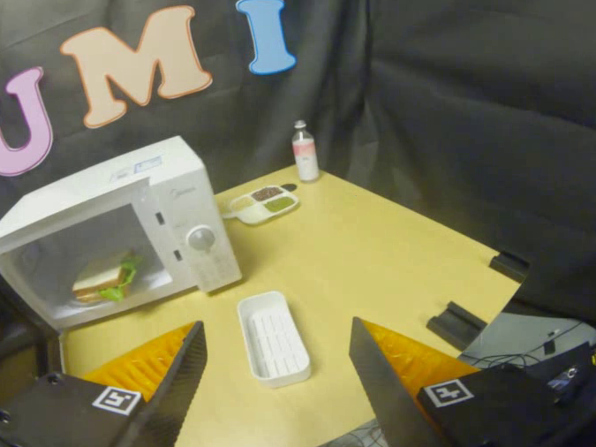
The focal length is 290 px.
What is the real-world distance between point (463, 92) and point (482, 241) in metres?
0.539

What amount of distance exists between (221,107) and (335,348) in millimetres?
703

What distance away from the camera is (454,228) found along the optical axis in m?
0.889

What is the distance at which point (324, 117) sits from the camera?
87.1 cm

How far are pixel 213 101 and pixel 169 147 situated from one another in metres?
0.296

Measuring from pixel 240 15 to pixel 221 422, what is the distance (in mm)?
988

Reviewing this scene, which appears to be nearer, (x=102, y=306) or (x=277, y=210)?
(x=102, y=306)

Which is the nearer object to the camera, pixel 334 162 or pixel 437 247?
pixel 437 247

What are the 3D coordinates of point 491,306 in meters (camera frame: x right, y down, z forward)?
(0.301, 0.146, 0.343)

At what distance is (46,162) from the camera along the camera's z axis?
1.660 feet

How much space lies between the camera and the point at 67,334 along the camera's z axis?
14.59 inches

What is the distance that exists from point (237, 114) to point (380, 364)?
30.72 inches

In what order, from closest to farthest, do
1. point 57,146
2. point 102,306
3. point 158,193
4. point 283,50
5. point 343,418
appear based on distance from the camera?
point 343,418 → point 158,193 → point 102,306 → point 57,146 → point 283,50

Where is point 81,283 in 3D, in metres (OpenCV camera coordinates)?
(-0.381, 0.129, 0.386)

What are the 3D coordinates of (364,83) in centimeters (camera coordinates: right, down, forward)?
(24.8, -55.5, 87.0)

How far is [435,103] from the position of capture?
2.411 ft

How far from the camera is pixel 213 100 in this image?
0.673 m

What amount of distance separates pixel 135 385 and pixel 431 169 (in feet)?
3.231

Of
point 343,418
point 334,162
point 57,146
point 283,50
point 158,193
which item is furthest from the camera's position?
point 334,162

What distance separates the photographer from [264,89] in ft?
2.401

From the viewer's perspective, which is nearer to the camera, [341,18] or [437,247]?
[437,247]

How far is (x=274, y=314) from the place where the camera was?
1.315ft

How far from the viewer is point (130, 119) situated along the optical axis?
0.584 meters
